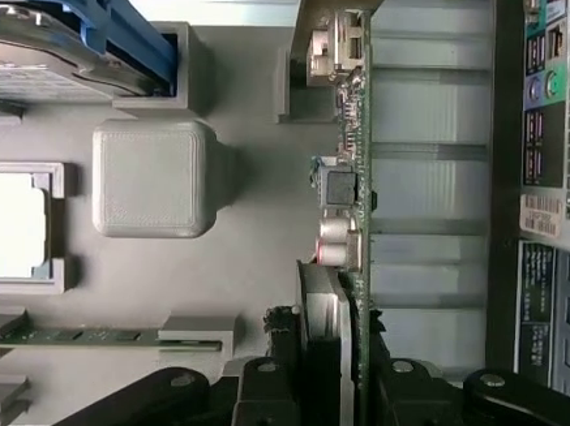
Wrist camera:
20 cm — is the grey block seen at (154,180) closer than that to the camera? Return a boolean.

True

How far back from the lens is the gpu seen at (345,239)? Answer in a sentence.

From where the picture was taken, the gpu seen at (345,239) is about 14.6 cm away.

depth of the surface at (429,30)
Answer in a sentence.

The range from the camera to the surface at (429,30) is 25.9 cm.

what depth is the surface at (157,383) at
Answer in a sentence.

The surface at (157,383) appears at a camera distance of 10.3 cm.

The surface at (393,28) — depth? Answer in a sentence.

Looking through the camera, the surface at (393,28) is about 26.0 cm away.

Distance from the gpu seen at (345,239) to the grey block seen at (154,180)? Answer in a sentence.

The distance separating the grey block seen at (154,180) and the gpu seen at (345,239) is roughly 5.5 cm.

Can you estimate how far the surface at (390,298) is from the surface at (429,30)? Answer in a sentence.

The vector from the surface at (429,30) to the surface at (390,298) has a length of 14.2 cm.

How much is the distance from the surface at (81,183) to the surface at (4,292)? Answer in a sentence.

The distance separating the surface at (81,183) and the surface at (4,292) is roughly 6.5 cm.

